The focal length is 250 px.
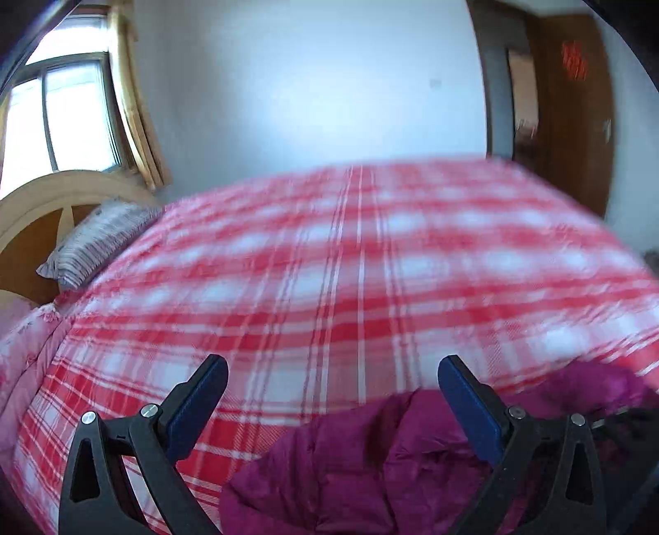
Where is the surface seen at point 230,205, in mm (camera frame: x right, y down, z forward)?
(-331, -242, 751)

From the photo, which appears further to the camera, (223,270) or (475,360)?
(223,270)

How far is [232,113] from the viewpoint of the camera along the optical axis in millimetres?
1422

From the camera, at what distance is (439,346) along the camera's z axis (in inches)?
9.39

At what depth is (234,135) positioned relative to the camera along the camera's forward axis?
59.91 inches

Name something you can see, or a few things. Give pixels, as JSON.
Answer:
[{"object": "striped pillow", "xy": [99, 243]}, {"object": "pink quilt", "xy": [20, 354]}, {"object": "wooden headboard", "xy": [45, 206]}, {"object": "window", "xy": [61, 119]}]

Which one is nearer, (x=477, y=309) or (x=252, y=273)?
(x=477, y=309)

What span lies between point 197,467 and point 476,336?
1.034 feet

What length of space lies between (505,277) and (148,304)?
60.4cm

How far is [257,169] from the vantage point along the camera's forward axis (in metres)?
1.68

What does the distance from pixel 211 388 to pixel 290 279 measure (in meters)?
0.30

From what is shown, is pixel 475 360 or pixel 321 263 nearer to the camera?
pixel 475 360

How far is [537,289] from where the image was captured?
26.0 cm

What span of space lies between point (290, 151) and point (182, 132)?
91.7 centimetres

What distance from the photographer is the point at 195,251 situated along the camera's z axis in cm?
52.8

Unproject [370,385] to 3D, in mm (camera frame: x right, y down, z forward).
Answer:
(36, 99, 221)

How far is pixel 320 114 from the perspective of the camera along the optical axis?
4.753 feet

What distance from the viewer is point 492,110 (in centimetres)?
215.0
